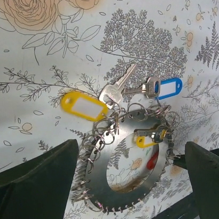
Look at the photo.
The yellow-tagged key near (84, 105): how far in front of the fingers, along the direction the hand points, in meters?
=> Around 0.052m
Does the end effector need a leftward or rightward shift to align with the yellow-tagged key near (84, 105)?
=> Left
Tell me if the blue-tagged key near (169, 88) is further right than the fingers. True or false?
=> True
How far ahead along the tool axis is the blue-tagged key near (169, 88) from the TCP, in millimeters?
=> Around 115mm
